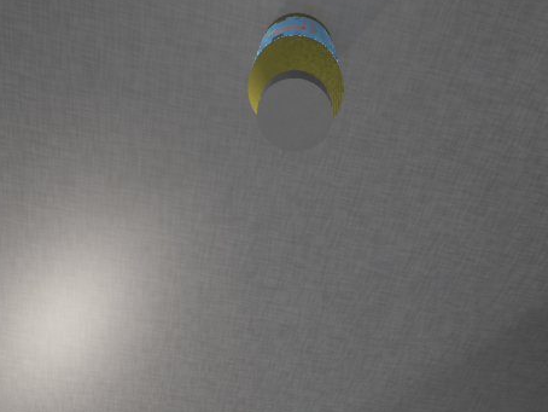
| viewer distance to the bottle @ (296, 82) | 18.8 centimetres. |
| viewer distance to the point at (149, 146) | 33.7 centimetres. |
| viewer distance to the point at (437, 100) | 31.1 centimetres. |
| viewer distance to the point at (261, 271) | 38.2 centimetres. |
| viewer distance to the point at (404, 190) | 34.2 centimetres. |
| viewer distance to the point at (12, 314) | 41.5 centimetres. |
